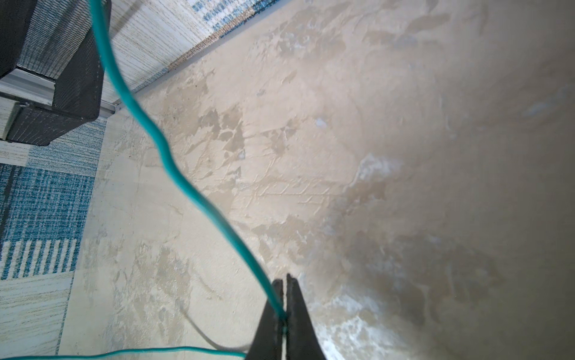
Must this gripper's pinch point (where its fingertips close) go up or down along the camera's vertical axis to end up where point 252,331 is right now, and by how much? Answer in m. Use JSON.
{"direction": "down", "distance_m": 0.052}

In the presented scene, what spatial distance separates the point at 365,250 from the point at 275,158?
0.282 feet

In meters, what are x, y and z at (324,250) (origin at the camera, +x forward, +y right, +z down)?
(0.123, 0.024, 0.041)

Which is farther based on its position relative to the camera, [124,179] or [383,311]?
[124,179]

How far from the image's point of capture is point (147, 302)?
233 mm

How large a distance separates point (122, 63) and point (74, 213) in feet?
1.210

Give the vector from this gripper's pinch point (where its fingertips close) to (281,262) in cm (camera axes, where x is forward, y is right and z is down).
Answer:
(4.5, -0.1, 0.4)

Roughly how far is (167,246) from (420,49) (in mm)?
274

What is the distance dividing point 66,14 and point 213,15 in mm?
194

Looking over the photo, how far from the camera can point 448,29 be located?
0.342ft

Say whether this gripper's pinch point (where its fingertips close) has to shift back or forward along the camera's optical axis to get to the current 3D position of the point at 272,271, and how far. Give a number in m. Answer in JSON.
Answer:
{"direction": "forward", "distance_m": 0.048}

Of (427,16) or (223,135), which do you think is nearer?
(427,16)

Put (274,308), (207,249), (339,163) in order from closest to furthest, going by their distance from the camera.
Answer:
(274,308)
(339,163)
(207,249)

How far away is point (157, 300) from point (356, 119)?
0.262 m

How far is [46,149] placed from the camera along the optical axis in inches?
17.50

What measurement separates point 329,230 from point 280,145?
70 millimetres

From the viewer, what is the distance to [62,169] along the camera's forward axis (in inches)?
18.28

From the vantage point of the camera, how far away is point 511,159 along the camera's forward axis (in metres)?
0.084

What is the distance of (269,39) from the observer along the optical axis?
185mm

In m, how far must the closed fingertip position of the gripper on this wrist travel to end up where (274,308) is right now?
0.021

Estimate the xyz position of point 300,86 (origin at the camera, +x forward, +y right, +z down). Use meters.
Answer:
(0.155, 0.012, -0.065)

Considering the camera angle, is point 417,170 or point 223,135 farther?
point 223,135

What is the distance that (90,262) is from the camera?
37.7 centimetres

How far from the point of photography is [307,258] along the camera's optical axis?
0.421 feet

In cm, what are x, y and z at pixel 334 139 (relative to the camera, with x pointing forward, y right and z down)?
(13.1, 3.2, -2.3)

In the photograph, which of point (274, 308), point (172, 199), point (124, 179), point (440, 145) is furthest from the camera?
point (124, 179)

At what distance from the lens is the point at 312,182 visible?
0.443 ft
